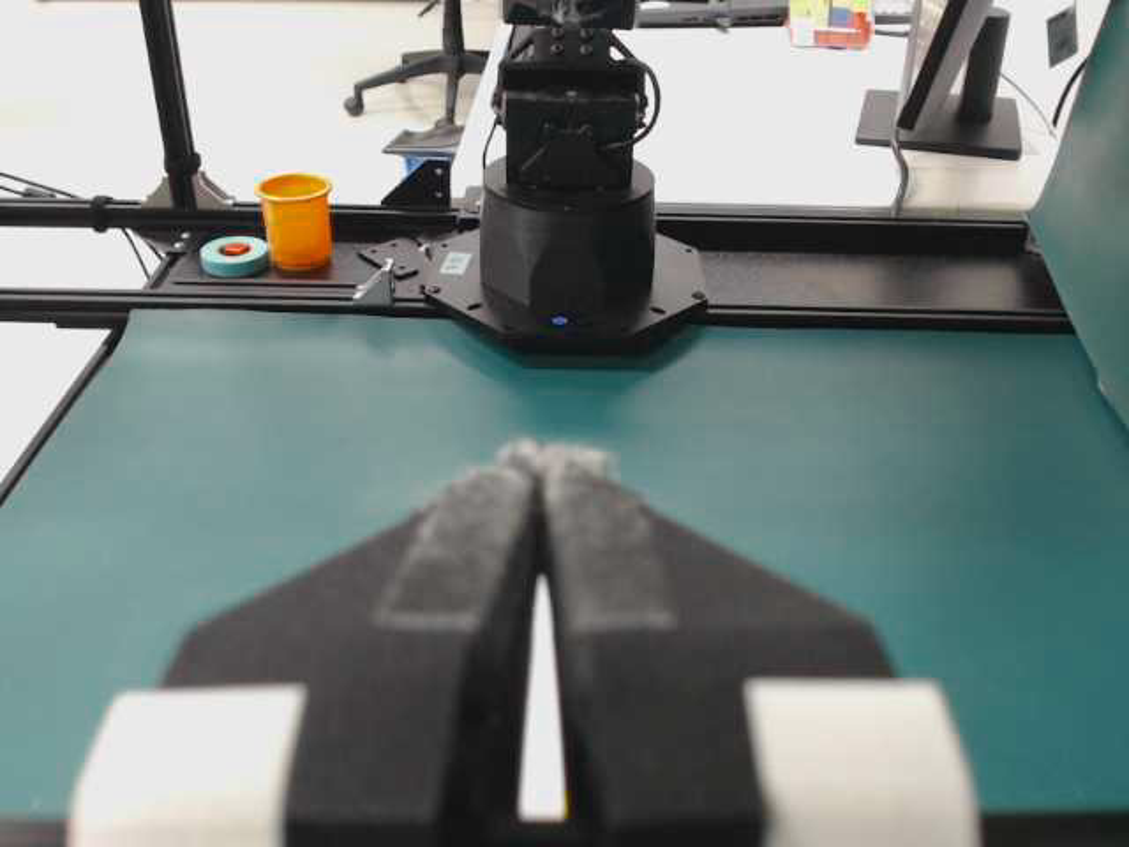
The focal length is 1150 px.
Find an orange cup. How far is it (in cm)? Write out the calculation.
Position in the image: (295, 219)
Edges: (263, 224), (330, 224)
Apparent size = 330 − 263 = 67 px
Real size ≈ 5.1 cm
Depth = focal length × real size / apparent size = 1150 × 5.1 / 67 = 87.5 cm
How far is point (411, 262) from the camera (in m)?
0.897
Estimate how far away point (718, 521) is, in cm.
62.6
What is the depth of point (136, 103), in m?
3.138
